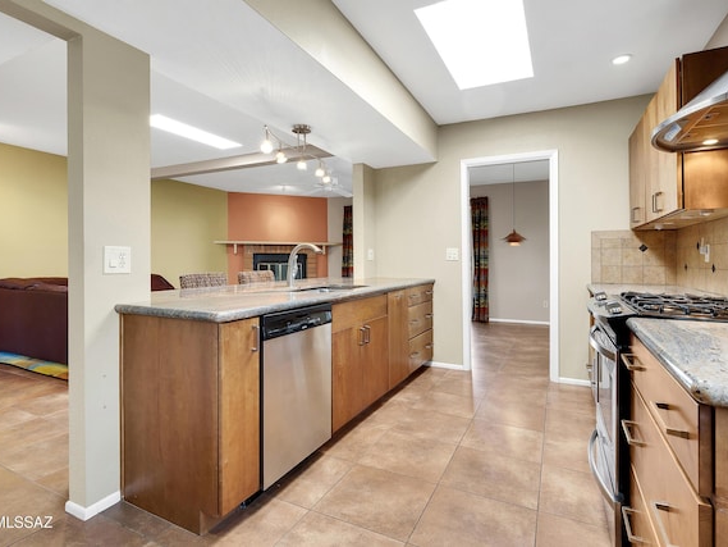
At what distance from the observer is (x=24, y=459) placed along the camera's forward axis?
2084mm

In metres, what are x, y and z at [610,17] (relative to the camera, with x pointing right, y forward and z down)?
(1.36, 2.25, -1.41)

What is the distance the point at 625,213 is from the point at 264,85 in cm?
296

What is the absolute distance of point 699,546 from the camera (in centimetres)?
68

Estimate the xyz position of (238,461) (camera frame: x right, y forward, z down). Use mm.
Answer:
(-508, 1597, 760)

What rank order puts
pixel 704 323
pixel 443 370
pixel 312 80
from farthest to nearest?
pixel 443 370 > pixel 312 80 > pixel 704 323

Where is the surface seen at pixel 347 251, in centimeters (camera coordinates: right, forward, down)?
(-34, 796, -43)

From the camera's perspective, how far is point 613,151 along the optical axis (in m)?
3.35

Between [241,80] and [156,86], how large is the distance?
49.9 inches

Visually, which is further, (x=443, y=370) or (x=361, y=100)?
(x=443, y=370)

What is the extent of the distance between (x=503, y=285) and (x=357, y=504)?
5781 mm

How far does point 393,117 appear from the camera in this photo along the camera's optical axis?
285 centimetres

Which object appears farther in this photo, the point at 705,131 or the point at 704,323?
the point at 705,131

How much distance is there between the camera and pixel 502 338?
5.41 metres

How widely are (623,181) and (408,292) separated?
6.43 feet

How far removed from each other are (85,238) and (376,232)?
300cm

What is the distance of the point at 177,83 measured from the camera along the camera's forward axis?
294 centimetres

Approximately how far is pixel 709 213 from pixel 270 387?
7.89 feet

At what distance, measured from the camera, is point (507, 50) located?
2.56m

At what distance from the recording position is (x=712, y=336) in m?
1.08

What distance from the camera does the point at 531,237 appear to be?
6676 mm

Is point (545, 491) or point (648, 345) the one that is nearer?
point (648, 345)

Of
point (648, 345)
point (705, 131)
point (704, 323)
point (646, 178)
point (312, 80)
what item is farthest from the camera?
point (646, 178)
